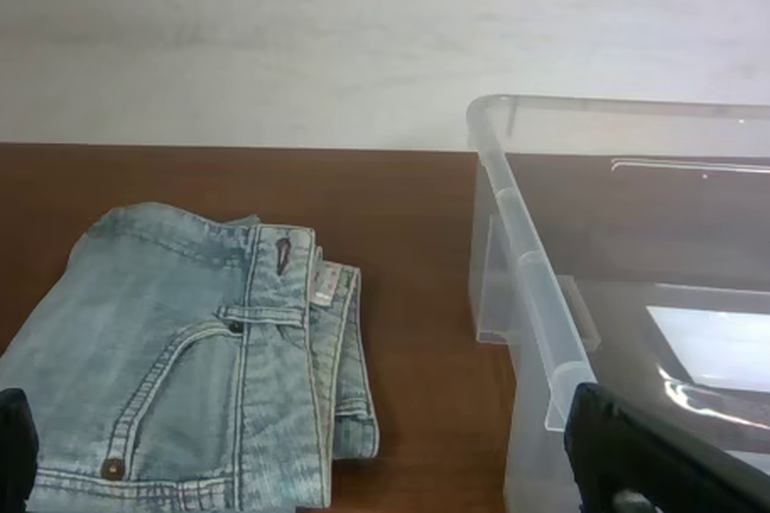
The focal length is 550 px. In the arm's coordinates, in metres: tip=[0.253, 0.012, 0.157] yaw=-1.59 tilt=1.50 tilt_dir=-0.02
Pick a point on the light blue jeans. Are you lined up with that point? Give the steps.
Light blue jeans: at (181, 363)
Where the gripper would land, going straight down: below the picture
Gap right in the picture ≈ -0.066 m
Gap up in the picture ≈ 0.152 m
Picture right, in the arm's axes = (cos(yaw), sin(yaw)) = (cos(-1.59), sin(-1.59)) = (-0.019, -1.000)
Picture up, in the arm's axes = (-sin(yaw), cos(yaw)) = (1.000, -0.019)
Move = gap right * picture right + gap up * picture up = -0.066 * (-0.019, -1.000) + 0.152 * (1.000, -0.019) = (0.153, 0.063) m
Target = tip + move = (0.253, 0.012) + (0.153, 0.063) = (0.406, 0.075) m
Distance to move = sqrt(0.153^2 + 0.063^2) = 0.165 m
Lined up (within 0.02 m)? 0.165 >= 0.02, so no
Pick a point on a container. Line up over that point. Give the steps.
Container: at (659, 260)
Where the gripper would land, going straight down: below the picture
Gap right in the picture ≈ 0.253 m
Gap up in the picture ≈ 0.255 m
Picture right, in the arm's axes = (cos(yaw), sin(yaw)) = (cos(-1.59), sin(-1.59)) = (-0.019, -1.000)
Picture up, in the arm's axes = (-sin(yaw), cos(yaw)) = (1.000, -0.019)
Move = gap right * picture right + gap up * picture up = 0.253 * (-0.019, -1.000) + 0.255 * (1.000, -0.019) = (0.250, -0.258) m
Target = tip + move = (0.253, 0.012) + (0.250, -0.258) = (0.503, -0.246) m
Distance to move = sqrt(0.250^2 + (-0.258)^2) = 0.359 m
Lined up already (within 0.02 m)? 0.359 >= 0.02, so no
